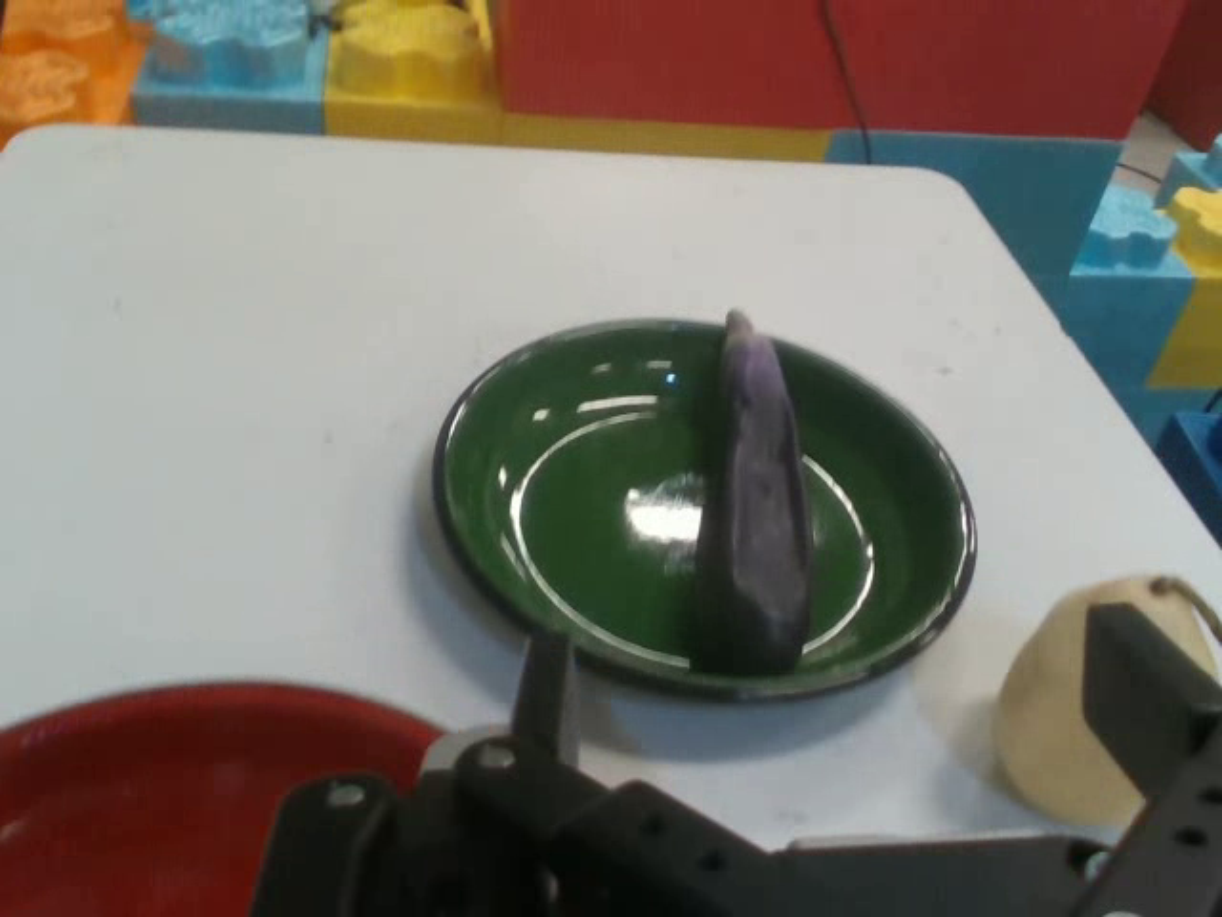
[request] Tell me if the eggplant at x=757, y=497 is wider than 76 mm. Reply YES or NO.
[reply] NO.
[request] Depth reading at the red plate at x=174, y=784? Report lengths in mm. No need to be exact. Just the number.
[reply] 361
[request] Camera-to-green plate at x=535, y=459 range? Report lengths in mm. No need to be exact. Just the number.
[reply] 511
